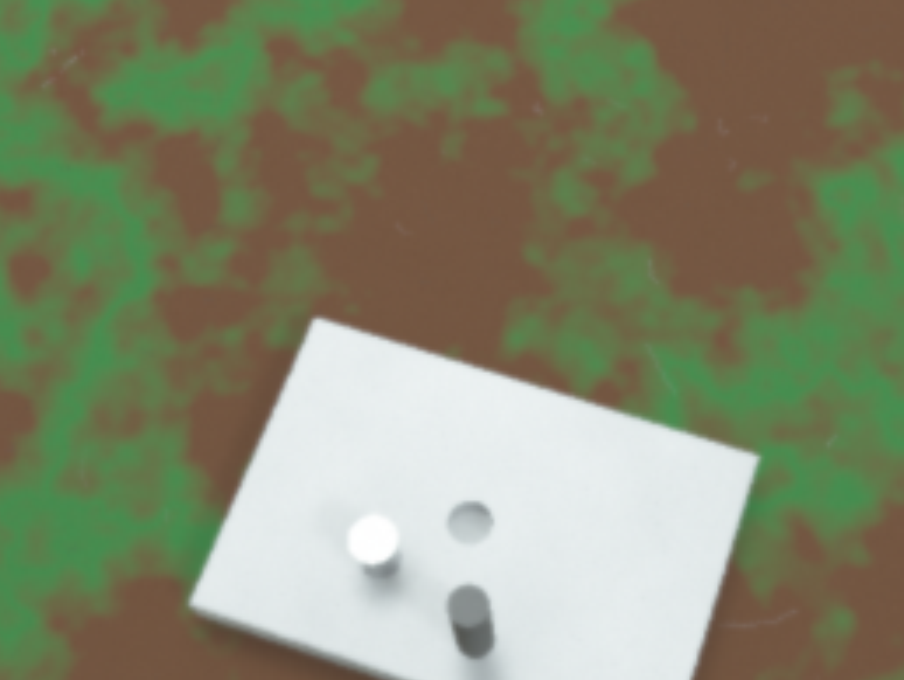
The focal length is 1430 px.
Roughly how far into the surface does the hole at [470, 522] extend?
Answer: 5 mm.
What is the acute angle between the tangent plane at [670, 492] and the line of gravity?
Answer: 90 deg.
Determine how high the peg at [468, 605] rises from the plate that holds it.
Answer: 24 mm.
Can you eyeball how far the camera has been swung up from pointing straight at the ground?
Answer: 25 deg.
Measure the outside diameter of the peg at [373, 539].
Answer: 8 mm.
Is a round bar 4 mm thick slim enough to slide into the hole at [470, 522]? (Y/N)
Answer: Y.
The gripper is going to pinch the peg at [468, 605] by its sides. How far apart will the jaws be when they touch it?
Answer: 7 mm.
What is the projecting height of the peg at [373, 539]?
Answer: 11 mm.
